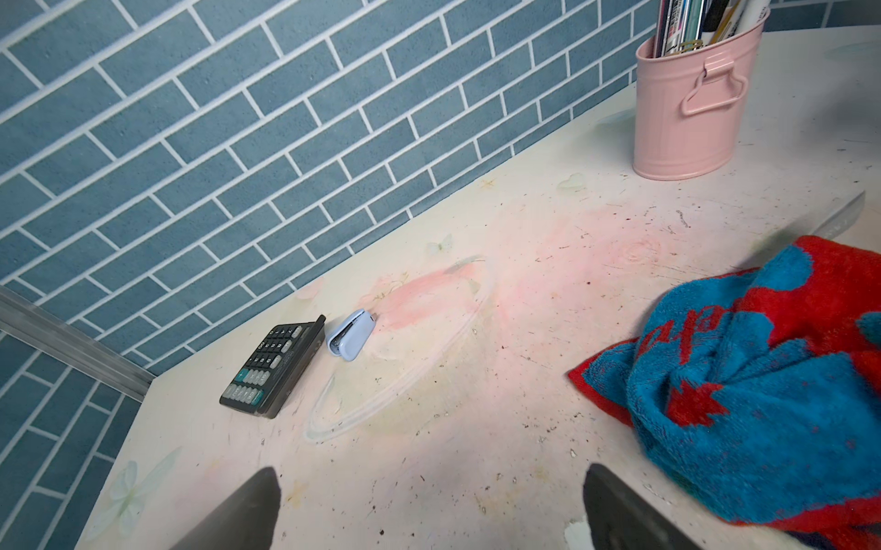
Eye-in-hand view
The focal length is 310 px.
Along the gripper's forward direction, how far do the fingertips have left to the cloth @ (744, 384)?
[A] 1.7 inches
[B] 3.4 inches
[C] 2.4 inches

[C] 2.4 inches

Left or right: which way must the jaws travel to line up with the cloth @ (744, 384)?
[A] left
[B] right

[B] right

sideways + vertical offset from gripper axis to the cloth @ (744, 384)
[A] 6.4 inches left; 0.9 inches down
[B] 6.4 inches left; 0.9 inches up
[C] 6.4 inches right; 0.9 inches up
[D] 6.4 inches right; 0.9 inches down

[D] 6.4 inches right; 0.9 inches down

